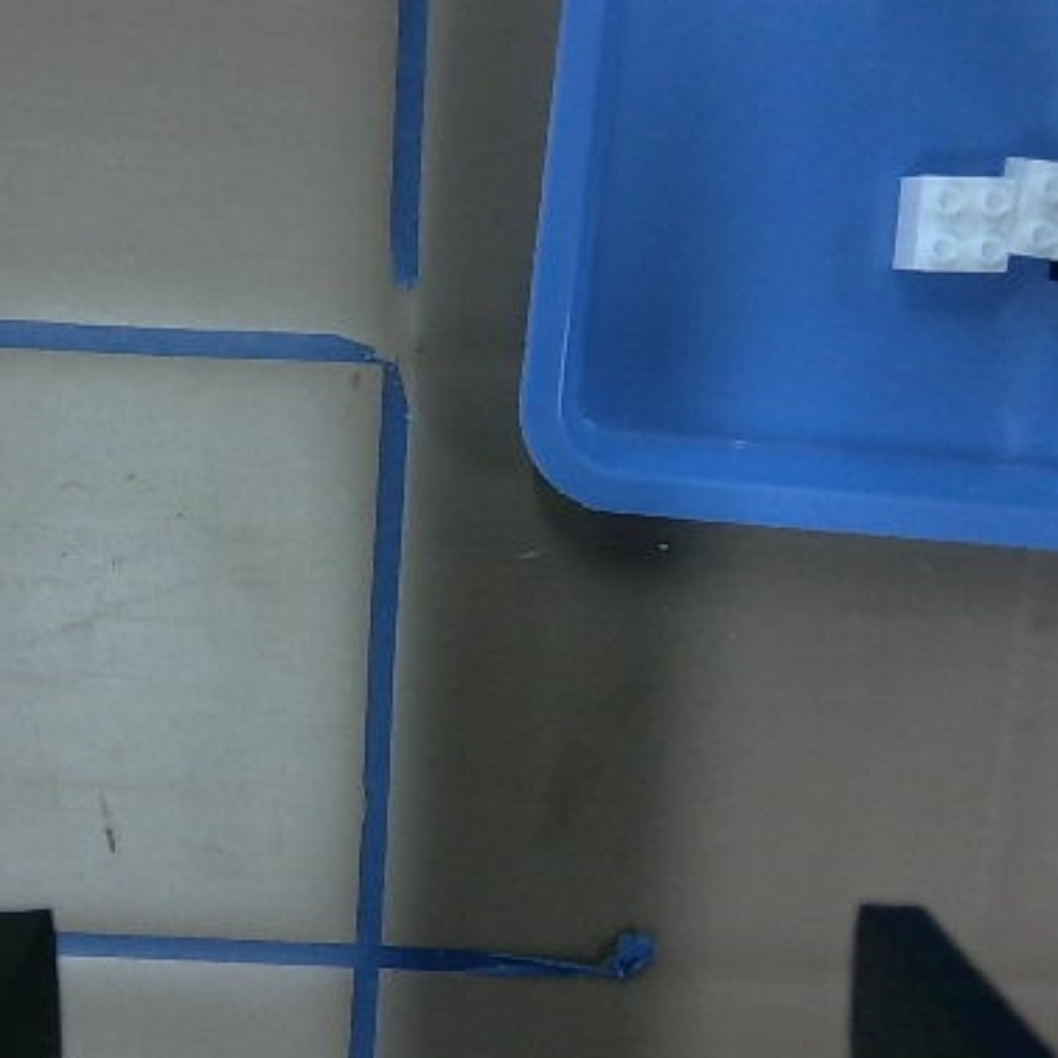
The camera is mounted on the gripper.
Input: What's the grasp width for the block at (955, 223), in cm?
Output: 3.6 cm
